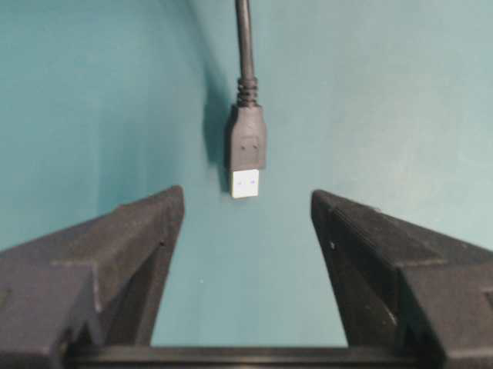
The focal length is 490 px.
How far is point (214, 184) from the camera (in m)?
0.214
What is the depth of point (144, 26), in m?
0.197
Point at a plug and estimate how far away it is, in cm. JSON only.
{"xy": [249, 134], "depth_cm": 19.8}
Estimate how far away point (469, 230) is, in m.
0.254
